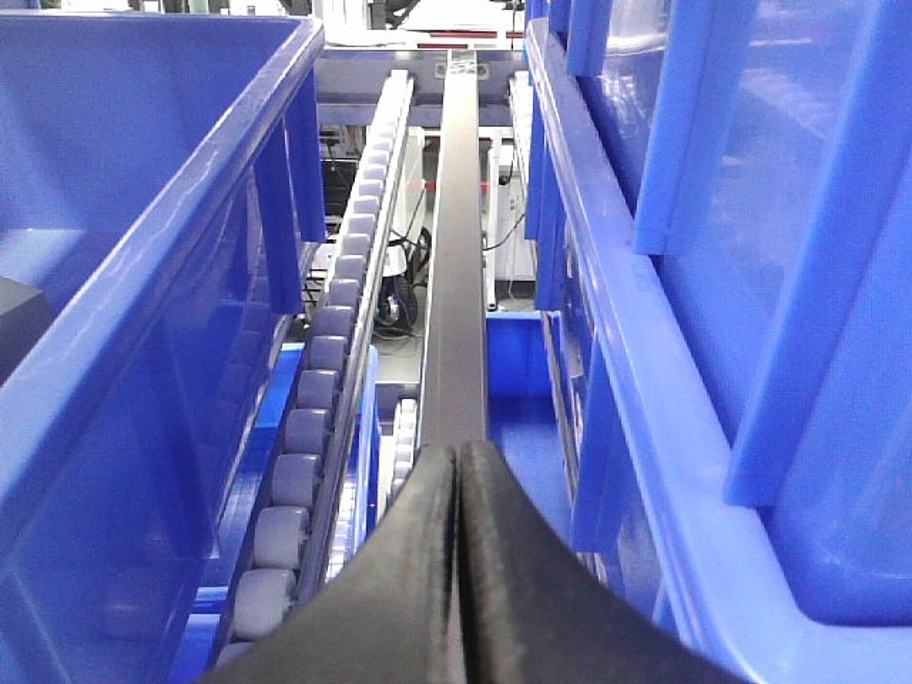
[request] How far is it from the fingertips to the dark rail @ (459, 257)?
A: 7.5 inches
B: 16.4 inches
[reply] B
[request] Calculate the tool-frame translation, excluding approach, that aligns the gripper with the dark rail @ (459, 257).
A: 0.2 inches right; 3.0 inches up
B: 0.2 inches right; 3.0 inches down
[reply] B
